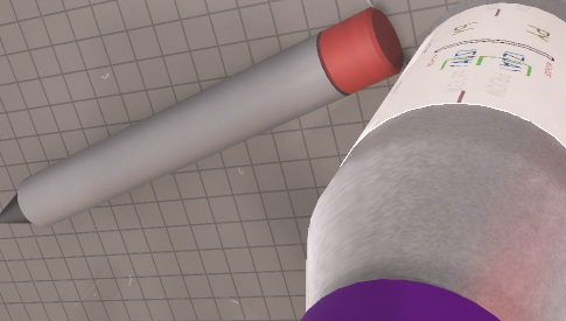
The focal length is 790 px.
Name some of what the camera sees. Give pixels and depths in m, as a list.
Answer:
- bottle [452,252]: 0.090 m
- marker [214,119]: 0.201 m

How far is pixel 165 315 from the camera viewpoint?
25.9cm

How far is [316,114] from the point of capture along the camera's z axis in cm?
21.0

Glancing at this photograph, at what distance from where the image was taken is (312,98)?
0.190 m

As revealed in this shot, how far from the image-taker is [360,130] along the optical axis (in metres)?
0.207

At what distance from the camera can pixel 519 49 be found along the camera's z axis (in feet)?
0.457

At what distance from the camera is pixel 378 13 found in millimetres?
186

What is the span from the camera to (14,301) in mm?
282
